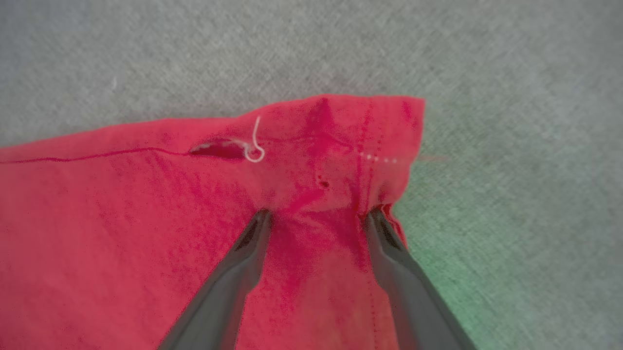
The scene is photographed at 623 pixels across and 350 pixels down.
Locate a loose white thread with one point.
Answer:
(253,146)

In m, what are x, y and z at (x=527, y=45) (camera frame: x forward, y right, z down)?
(0.077, 0.072, -0.042)

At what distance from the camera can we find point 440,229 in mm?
88

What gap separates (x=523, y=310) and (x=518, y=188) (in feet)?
0.156

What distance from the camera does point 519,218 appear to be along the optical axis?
83mm

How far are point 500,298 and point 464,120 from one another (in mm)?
68

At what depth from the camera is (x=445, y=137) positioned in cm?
8.4

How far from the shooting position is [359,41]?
0.083m

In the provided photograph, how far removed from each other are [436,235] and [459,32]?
0.070 m

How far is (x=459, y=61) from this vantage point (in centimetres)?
7.9

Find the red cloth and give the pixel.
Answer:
[121, 218]

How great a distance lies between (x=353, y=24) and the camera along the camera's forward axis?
0.271 feet

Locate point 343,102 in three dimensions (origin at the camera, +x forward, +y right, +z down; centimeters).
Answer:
(8.5, 1.2, -2.5)

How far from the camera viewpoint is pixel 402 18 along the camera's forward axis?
0.256ft

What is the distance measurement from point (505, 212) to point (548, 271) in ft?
0.094

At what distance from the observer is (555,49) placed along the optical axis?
7.6 cm
